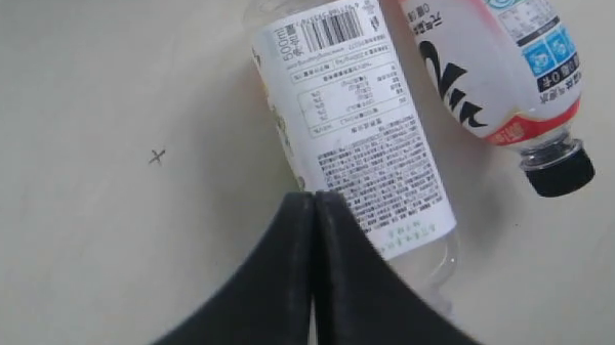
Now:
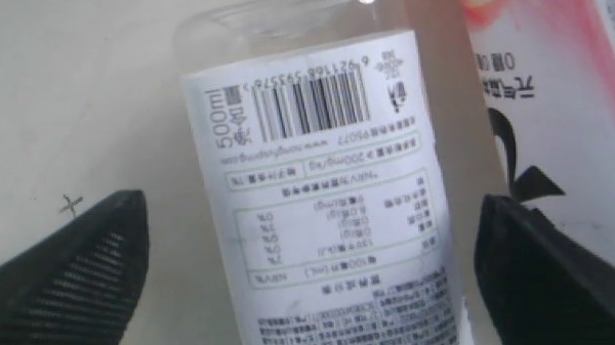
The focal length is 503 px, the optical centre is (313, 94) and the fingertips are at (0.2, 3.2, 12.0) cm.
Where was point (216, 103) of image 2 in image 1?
[282, 36]
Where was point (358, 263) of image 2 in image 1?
[368, 113]
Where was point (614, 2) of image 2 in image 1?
out of view
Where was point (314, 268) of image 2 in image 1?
[345, 119]
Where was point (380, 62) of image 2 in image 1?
[364, 6]
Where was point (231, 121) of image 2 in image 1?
[291, 43]
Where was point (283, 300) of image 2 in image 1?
[331, 140]
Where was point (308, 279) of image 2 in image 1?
[342, 126]
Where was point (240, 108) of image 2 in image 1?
[295, 35]
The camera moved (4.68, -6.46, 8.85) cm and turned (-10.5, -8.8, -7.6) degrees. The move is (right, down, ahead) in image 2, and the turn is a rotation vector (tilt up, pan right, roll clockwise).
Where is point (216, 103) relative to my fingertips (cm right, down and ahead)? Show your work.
Same point in image 1: (282, 36)
Lens distortion: small
Without the rotation = (282, 36) rotated by (10.5, 8.8, 7.6) degrees = (374, -59)
Parallax in y = -59 − 103 = -162 px
Pixels from centre = -59 − 94 = -153 px
Depth = (focal length × move down − pixels from centre × move ahead) ÷ parallax = (503 × (-6.46) − (-153) × 8.85) ÷ (-162) = (-3249.38 − (-1354.05)) ÷ (-162) = -1895.33 ÷ (-162) = 11.7 cm
Right of the camera = (x − centre x) × depth ÷ focal length = (216 − 313) × 11.7 ÷ 503 = -2.3 cm
Down from the camera = (y − centre y) × depth ÷ focal length = (103 − 94) × 11.7 ÷ 503 = 0.2 cm
From the fingertips = (right, down, depth) − fingertips = (-2.3, 0.2, 11.7) − (0.2, 3.2, 12.0) = (-2.5, -3.0, -0.3) cm
Is that point where the fingertips would close? no
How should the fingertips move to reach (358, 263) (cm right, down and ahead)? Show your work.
Same point in image 1: (368, 113)
Lens distortion: small
Without the rotation = (368, 113) rotated by (10.5, 8.8, 7.6) degrees = (452, 32)
Parallax in y = 32 − 263 = -231 px
Pixels from centre = 32 − 94 = -62 px
Depth = (focal length × move down − pixels from centre × move ahead) ÷ parallax = (503 × (-6.46) − (-62) × 8.85) ÷ (-231) = (-3249.38 − (-548.7)) ÷ (-231) = -2700.68 ÷ (-231) = 11.7 cm
Right of the camera = (x − centre x) × depth ÷ focal length = (358 − 313) × 11.7 ÷ 503 = 1.0 cm
Down from the camera = (y − centre y) × depth ÷ focal length = (263 − 94) × 11.7 ÷ 503 = 3.9 cm
From the fingertips = (right, down, depth) − fingertips = (1.0, 3.9, 11.7) − (0.2, 3.2, 12.0) = (0.8, 0.7, -0.3) cm
Is that point where the fingertips would close? yes
